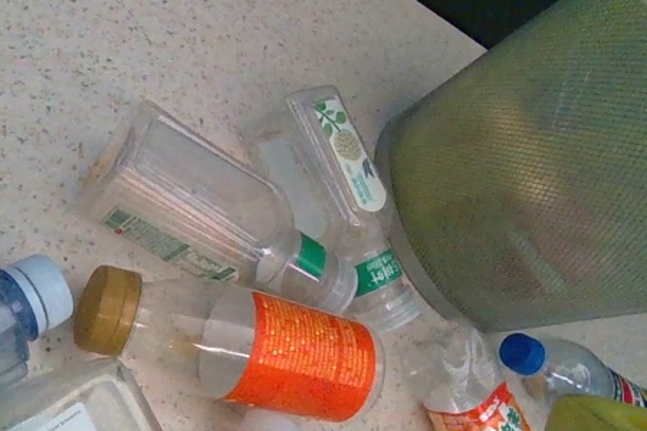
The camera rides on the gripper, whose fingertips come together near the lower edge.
How much left-right adjustment before the fingers are lined up with the gold cap @ <108, 311>? A rough figure will do.
Left 7cm.
How far does the arm still need to advance before the fingertips are even with the gold cap @ <108, 311>? A rough figure will do.
13cm.
Is the slim green-labelled bottle @ <347, 188> less than 60cm away from the gripper tips or not? Yes or no?
Yes.
